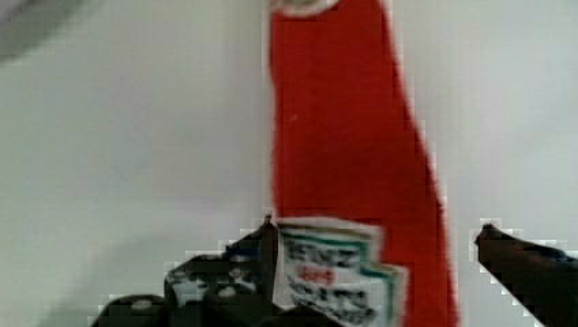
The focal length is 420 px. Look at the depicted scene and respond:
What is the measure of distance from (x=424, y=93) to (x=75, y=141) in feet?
0.520

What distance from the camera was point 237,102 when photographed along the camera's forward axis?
0.621 ft

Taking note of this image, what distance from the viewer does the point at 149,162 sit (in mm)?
187

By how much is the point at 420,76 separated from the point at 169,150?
118 millimetres

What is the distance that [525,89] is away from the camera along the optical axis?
19.2cm

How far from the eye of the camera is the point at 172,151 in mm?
188

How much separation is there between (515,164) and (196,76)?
149 mm

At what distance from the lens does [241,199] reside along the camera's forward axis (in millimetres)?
187

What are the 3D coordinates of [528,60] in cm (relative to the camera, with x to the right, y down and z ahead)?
(10.7, -4.5, 19.4)

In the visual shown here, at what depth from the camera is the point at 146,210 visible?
0.186m

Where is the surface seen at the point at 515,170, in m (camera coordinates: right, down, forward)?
(0.099, 0.005, 0.190)

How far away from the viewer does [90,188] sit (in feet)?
0.611

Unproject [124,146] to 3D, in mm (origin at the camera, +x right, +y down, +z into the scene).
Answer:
(-76, -6, 188)

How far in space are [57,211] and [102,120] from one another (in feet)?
0.146

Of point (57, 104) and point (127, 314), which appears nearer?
point (127, 314)

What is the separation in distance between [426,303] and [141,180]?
13.0cm

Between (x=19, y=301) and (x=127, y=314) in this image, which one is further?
(x=19, y=301)

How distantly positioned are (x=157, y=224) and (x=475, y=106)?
0.152 metres

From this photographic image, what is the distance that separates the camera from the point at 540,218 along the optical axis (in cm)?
19.1

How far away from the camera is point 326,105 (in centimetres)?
17.1
